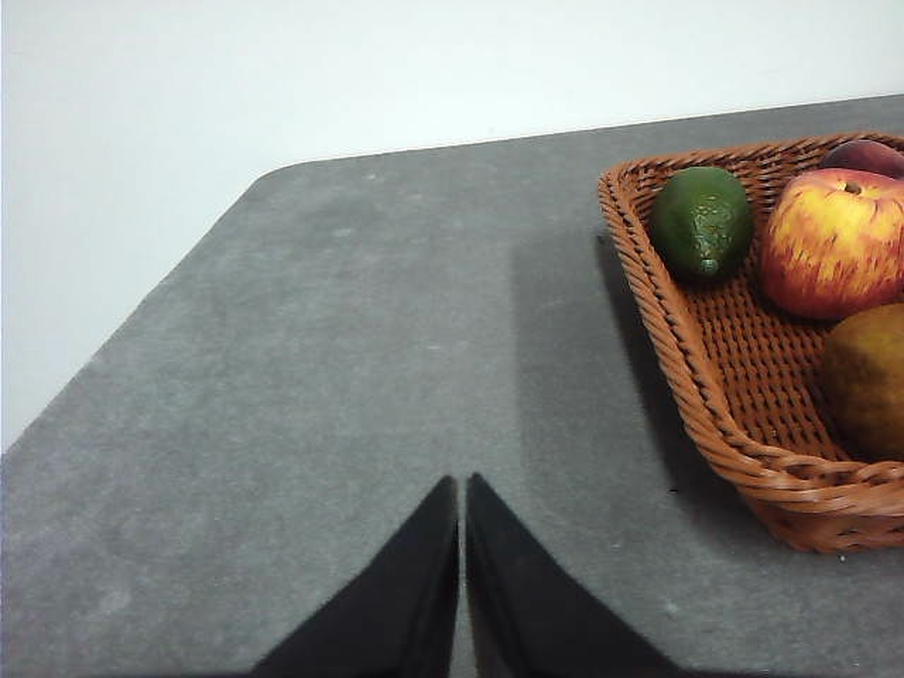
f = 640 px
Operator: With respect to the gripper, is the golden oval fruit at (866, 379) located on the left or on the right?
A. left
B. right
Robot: B. right
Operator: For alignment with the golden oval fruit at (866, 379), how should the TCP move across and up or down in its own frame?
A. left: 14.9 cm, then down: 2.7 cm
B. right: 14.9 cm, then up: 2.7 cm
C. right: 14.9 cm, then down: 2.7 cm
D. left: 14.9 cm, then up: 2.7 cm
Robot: C. right: 14.9 cm, then down: 2.7 cm
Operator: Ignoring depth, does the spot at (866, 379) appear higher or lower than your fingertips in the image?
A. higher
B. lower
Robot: A. higher
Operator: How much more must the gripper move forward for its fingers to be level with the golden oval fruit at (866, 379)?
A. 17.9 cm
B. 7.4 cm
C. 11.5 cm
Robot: C. 11.5 cm
